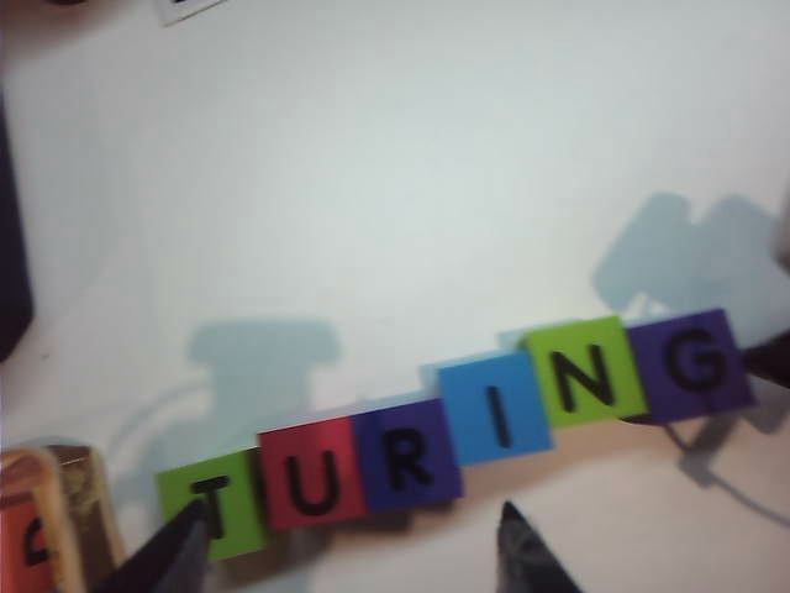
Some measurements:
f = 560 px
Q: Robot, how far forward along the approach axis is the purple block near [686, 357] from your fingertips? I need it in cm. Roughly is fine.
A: About 17cm along the axis.
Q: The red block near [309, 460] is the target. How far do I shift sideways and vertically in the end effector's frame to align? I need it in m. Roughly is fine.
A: Move 0.04m left and 0.14m down.
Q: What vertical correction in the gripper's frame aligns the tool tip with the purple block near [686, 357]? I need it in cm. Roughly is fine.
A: Shift 8cm down.
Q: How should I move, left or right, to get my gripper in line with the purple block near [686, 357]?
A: It's right for the purple block near [686, 357].
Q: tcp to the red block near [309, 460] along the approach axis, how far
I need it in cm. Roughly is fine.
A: Still 15cm.
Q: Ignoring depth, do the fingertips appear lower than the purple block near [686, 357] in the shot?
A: Yes.
